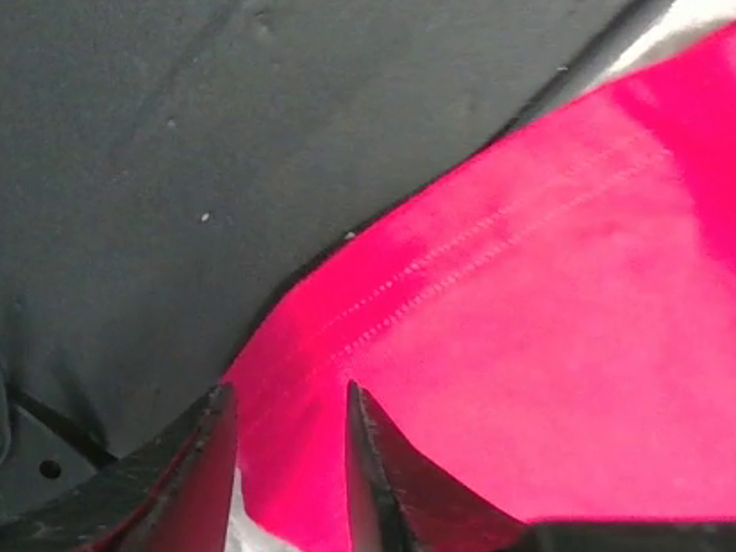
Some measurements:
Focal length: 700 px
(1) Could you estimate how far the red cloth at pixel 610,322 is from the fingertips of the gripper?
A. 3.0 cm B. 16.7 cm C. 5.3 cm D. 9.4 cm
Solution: D
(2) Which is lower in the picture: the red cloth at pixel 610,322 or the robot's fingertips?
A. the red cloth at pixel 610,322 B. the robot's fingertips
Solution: B
